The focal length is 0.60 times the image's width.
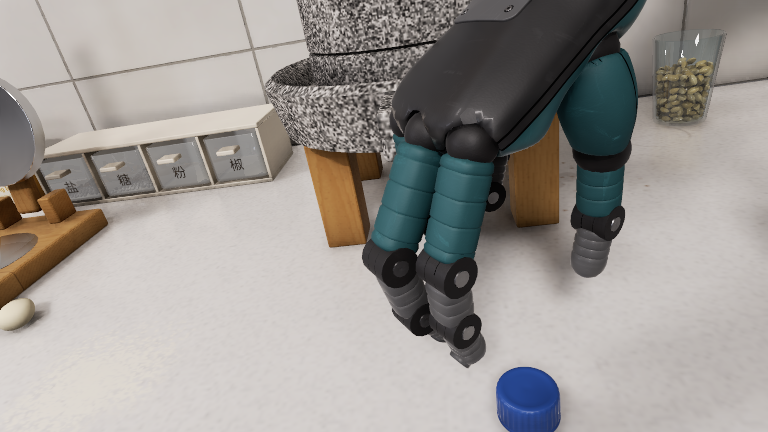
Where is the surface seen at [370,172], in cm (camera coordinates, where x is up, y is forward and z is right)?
(5.2, 56.3, -1.6)

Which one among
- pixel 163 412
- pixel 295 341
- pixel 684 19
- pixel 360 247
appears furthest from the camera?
pixel 684 19

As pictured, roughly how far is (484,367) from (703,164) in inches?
13.51

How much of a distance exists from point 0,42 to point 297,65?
561mm

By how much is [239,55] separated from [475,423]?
631mm

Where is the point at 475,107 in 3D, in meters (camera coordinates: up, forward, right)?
(0.034, 0.145, 0.028)

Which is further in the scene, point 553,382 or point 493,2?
point 553,382

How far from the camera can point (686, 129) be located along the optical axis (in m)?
0.545

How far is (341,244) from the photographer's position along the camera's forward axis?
431 mm

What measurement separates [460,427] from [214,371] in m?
0.167

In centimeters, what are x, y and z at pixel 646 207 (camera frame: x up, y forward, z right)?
(0.7, 40.5, 22.7)

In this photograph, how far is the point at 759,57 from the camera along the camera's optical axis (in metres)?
0.647

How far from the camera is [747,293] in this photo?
0.293 m

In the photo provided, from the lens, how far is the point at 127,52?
71.1 cm

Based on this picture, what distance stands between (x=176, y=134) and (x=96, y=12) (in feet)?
0.856

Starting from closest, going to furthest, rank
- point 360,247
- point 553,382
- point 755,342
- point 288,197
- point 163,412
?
point 553,382 < point 755,342 < point 163,412 < point 360,247 < point 288,197

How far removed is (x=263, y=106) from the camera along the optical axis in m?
0.674

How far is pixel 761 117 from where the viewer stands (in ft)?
1.772

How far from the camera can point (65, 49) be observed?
71.6 cm

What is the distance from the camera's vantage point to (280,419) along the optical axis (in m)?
0.266

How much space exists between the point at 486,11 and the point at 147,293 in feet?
1.241

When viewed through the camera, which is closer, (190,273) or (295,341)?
(295,341)

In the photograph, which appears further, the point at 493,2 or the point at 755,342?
the point at 755,342
